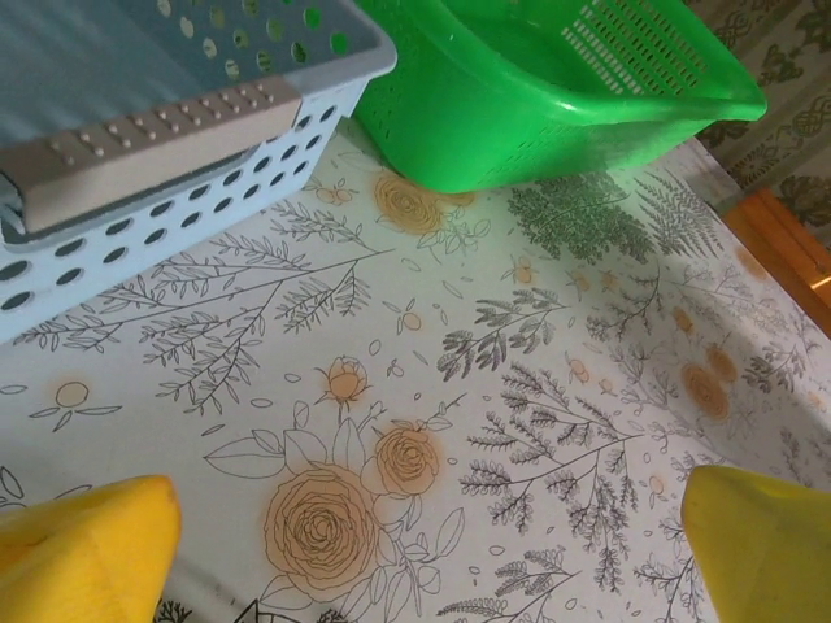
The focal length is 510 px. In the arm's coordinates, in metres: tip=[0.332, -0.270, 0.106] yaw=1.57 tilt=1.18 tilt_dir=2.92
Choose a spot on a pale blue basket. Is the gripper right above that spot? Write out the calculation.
Pale blue basket: at (85, 61)
Where the gripper would land: (298, 583)
Gap right in the picture ≈ -0.128 m
Gap up in the picture ≈ 0.192 m
Picture right, in the arm's axes = (cos(yaw), sin(yaw)) = (cos(1.57), sin(1.57)) = (0.001, 1.000)
Picture up, in the arm's axes = (-sin(yaw), cos(yaw)) = (-1.000, 0.001)
Move = gap right × picture right + gap up × picture up = -0.128 × (0.001, 1.000) + 0.192 × (-1.000, 0.001) = (-0.192, -0.128) m
Target = tip + move = (0.332, -0.270) + (-0.192, -0.128) = (0.140, -0.398) m
Length of the move = √((-0.192)² + (-0.128)²) = 0.231 m
Lined up (within 0.02 m)? 0.231 ≥ 0.02, so no
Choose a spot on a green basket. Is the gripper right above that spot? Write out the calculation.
Green basket: at (509, 91)
Where the gripper would land: (298, 583)
Gap right in the picture ≈ 0.034 m
Gap up in the picture ≈ 0.159 m
Picture right, in the arm's axes = (cos(yaw), sin(yaw)) = (cos(1.57), sin(1.57)) = (0.001, 1.000)
Picture up, in the arm's axes = (-sin(yaw), cos(yaw)) = (-1.000, 0.001)
Move = gap right × picture right + gap up × picture up = 0.034 × (0.001, 1.000) + 0.159 × (-1.000, 0.001) = (-0.159, 0.034) m
Target = tip + move = (0.332, -0.270) + (-0.159, 0.034) = (0.173, -0.236) m
Length of the move = √((-0.159)² + 0.034²) = 0.163 m
Lined up (within 0.02 m)? 0.163 ≥ 0.02, so no
